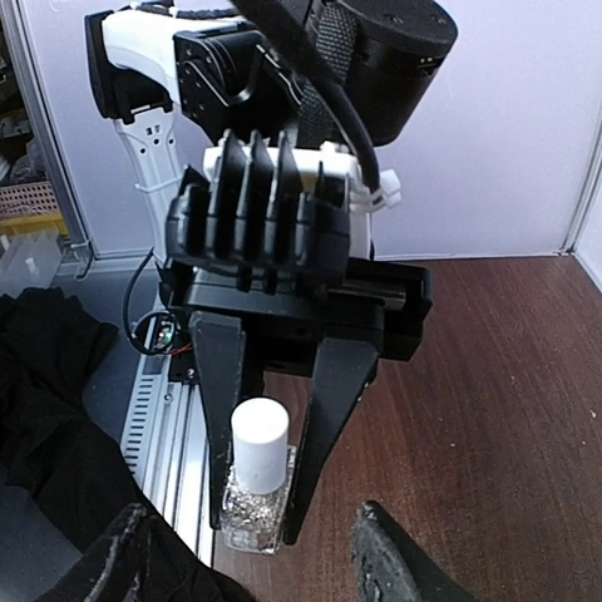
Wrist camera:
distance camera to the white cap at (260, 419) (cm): 11.3
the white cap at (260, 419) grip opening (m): 0.014
